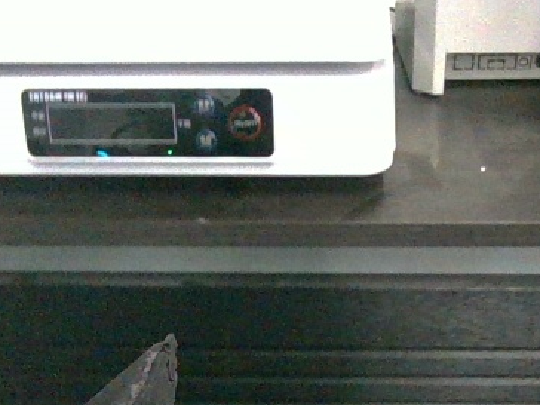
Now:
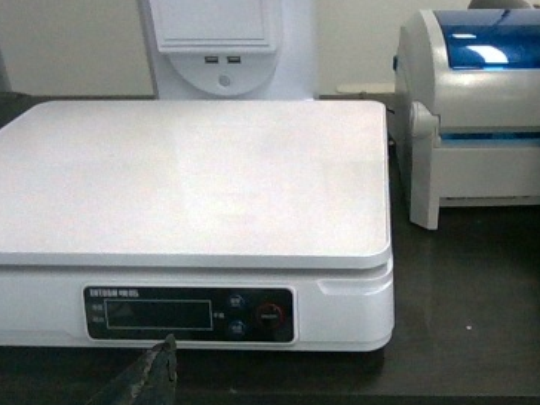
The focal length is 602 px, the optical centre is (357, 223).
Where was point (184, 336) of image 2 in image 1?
[144, 150]
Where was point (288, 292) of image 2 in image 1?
[266, 94]
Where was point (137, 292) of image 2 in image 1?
[85, 96]
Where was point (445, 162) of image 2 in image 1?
[452, 9]
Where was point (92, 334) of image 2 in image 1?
[32, 151]
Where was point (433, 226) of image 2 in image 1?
[439, 90]
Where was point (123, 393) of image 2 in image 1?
on the gripper
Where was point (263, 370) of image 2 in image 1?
[239, 203]
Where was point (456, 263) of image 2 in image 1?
[465, 122]
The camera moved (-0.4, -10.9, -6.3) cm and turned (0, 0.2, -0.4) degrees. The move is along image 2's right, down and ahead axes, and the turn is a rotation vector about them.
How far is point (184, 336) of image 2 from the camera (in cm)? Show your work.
In image 1: (144, 150)
Lens distortion: small
Without the rotation = (144, 150) rotated by (0, -0.2, 0.4) degrees = (142, 148)
Disparity in y = 148 - 336 = -188 px
Pixels from centre = 148 - 223 = -75 px
Depth = (focal length × move down - pixels from centre × move ahead) / disparity = (602 × (-10.9) - (-75) × (-6.3)) / (-188) = (-6561.8 - 472.5) / (-188) = -7034.3 / (-188) = 37.4 cm
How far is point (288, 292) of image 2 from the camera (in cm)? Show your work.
In image 1: (266, 94)
Lens distortion: small
Without the rotation = (266, 94) rotated by (0, -0.2, 0.4) degrees = (265, 93)
Disparity in y = 93 - 292 = -199 px
Pixels from centre = 93 - 223 = -130 px
Depth = (focal length × move down - pixels from centre × move ahead) / disparity = (602 × (-10.9) - (-130) × (-6.3)) / (-199) = (-6561.8 - 819) / (-199) = -7380.8 / (-199) = 37.1 cm
